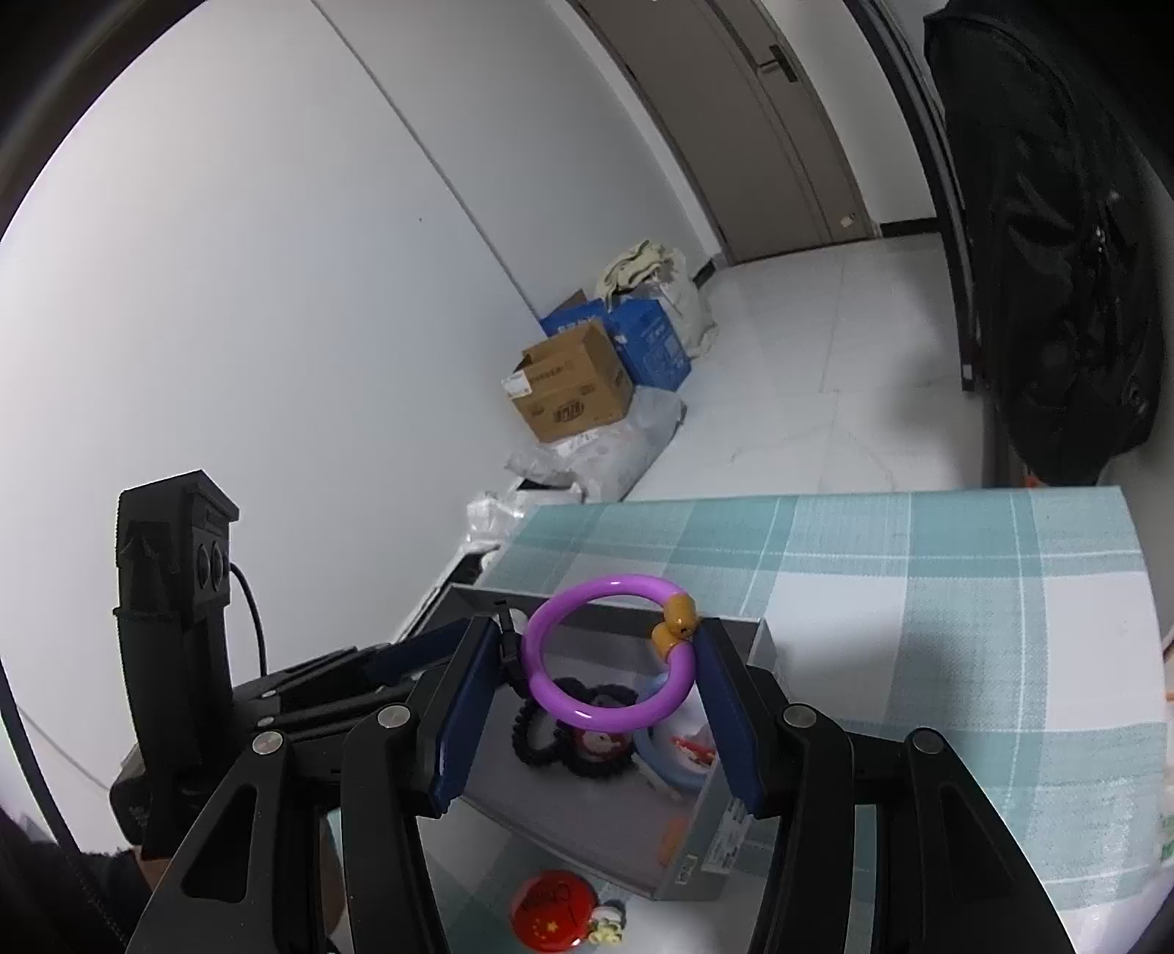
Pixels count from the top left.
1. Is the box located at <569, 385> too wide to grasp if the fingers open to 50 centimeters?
no
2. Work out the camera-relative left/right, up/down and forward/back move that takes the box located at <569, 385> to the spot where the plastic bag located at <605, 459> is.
8.7 centimeters right, then 18.1 centimeters down, then 2.4 centimeters back
